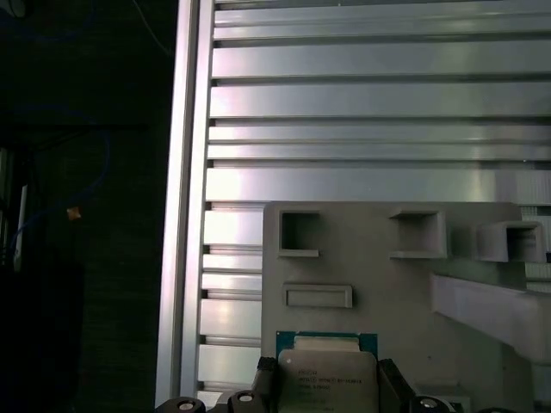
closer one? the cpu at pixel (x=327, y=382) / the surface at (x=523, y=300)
the cpu at pixel (x=327, y=382)
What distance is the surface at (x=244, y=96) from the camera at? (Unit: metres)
approx. 0.320 m
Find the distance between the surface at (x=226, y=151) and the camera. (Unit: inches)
approx. 12.5 in
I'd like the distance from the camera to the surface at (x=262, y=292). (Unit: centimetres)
approx. 29.2 cm
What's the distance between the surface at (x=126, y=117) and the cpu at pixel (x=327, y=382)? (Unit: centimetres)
approx. 125.3 cm
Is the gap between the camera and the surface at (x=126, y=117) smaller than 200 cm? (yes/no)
yes
